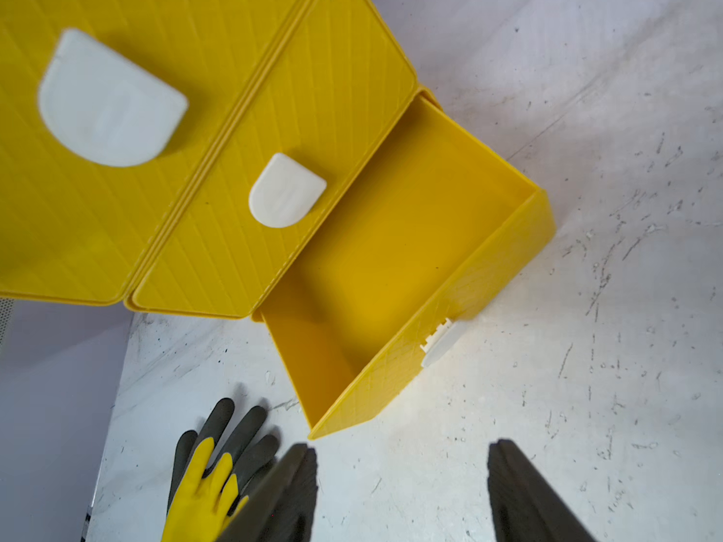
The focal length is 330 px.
Input: Find: distance between gripper tips and the drawer @ <337, 88>. (in m)
Output: roughly 0.154 m
Input: Tell me the sideways distance I'd have to cover to line up with the glove @ <210, 493>. (in m)
Output: 0.171 m left
Input: Looking down the gripper's axis, how far ahead of the tips is the glove @ <210, 493> (m)?
Output: roughly 0.118 m
Input: In the gripper's own coordinates, how far up or down is the glove @ <210, 493> from its approach axis (m)?
Output: 0.212 m down
